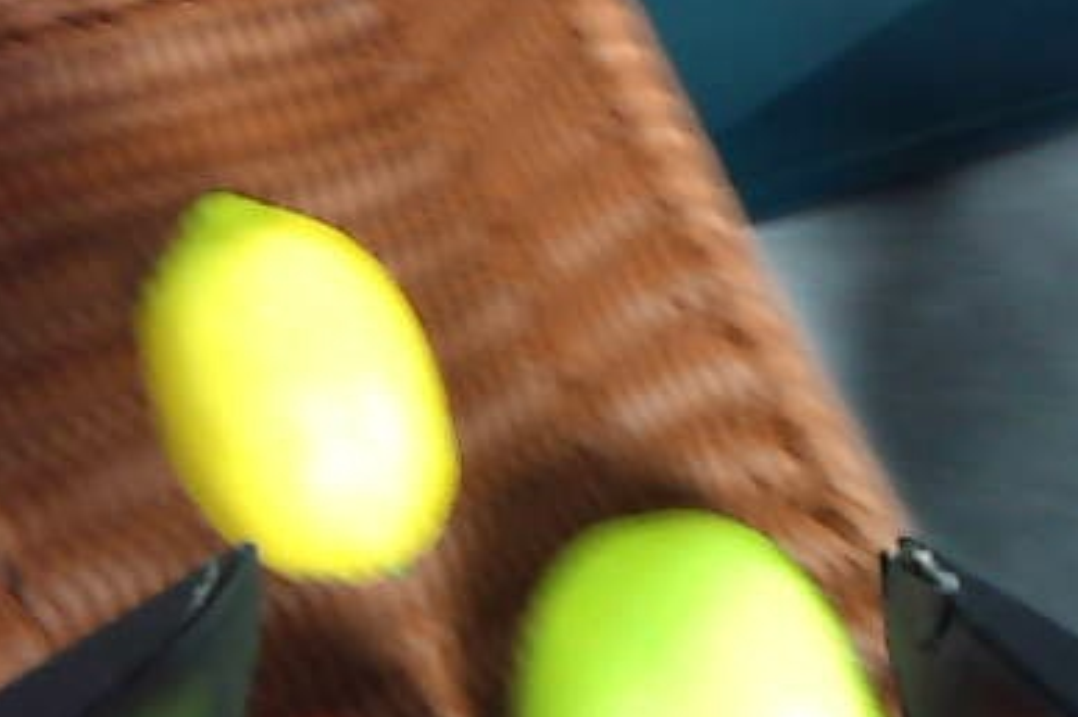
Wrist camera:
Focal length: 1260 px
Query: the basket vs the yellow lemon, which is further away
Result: Farther: the basket
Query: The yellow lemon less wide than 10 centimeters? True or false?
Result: True
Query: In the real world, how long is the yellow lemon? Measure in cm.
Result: Roughly 8.1 centimeters at its longest.
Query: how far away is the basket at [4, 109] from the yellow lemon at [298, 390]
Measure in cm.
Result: approx 11.2 centimeters
